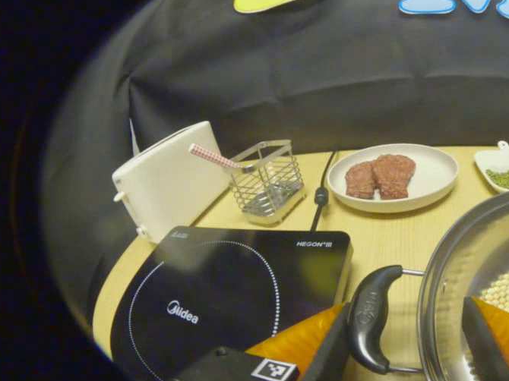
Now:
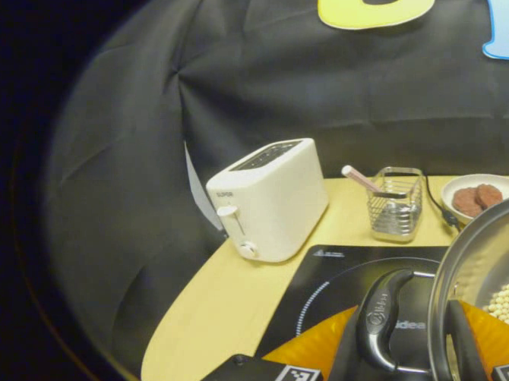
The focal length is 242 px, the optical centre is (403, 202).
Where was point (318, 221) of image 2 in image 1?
[210, 205]
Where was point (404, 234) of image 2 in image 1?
[268, 215]
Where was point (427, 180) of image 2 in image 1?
[333, 156]
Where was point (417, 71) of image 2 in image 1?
[321, 38]
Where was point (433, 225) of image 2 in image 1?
[307, 205]
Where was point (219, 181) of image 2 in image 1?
[122, 170]
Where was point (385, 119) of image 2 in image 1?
[290, 93]
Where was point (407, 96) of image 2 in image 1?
[311, 65]
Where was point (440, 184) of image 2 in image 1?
[348, 160]
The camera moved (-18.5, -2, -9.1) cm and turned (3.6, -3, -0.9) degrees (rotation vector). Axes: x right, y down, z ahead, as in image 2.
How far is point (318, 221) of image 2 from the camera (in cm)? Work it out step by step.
Match in image 1: (210, 205)
Lens distortion: too large to triangulate
Depth by eye: about 49.9 cm
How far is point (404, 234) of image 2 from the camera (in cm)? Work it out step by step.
Match in image 1: (268, 215)
Lens distortion: too large to triangulate
Depth by eye: about 41.8 cm
